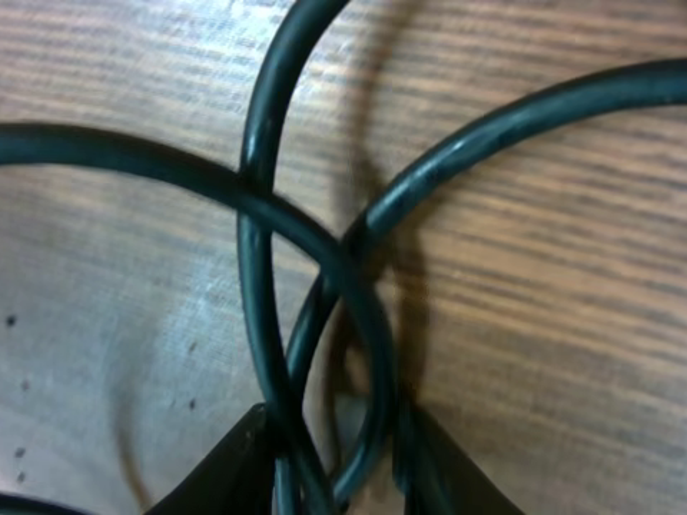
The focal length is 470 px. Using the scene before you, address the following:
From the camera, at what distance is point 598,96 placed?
0.209ft

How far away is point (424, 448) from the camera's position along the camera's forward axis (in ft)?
0.24

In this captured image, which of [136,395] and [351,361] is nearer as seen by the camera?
[351,361]

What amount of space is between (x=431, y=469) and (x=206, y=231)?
0.07 metres

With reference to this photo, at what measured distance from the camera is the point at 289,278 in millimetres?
98

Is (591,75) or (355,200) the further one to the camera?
(355,200)

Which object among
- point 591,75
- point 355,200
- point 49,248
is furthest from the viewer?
point 49,248

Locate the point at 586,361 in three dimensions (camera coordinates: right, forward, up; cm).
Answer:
(4.3, 8.2, -1.8)

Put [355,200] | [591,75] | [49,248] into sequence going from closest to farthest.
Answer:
[591,75], [355,200], [49,248]

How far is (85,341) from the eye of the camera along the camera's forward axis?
0.13m

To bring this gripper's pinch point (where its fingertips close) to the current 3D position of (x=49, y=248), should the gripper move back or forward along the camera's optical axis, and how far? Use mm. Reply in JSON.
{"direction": "forward", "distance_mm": 26}

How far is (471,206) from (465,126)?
1.4 centimetres

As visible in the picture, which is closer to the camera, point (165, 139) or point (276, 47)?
point (276, 47)

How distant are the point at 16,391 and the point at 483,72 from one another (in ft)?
0.55

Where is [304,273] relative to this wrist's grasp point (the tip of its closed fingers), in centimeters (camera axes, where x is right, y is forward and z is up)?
(-0.8, 0.1, 3.1)

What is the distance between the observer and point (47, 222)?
11.8 cm

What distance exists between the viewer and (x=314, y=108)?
0.275 feet

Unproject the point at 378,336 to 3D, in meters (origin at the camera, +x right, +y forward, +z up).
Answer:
(0.007, 0.087, -0.015)

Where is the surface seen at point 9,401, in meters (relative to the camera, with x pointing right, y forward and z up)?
(-0.112, 0.153, -0.048)

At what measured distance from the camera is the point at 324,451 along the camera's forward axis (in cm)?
10.9

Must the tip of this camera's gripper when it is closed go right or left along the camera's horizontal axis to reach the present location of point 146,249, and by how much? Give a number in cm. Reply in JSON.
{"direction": "left", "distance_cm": 4.6}

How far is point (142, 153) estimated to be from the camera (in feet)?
0.25

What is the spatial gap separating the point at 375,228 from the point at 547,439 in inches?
2.11

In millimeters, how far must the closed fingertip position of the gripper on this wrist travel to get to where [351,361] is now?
13

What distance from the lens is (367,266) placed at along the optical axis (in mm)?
90

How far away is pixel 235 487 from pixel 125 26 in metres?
0.09
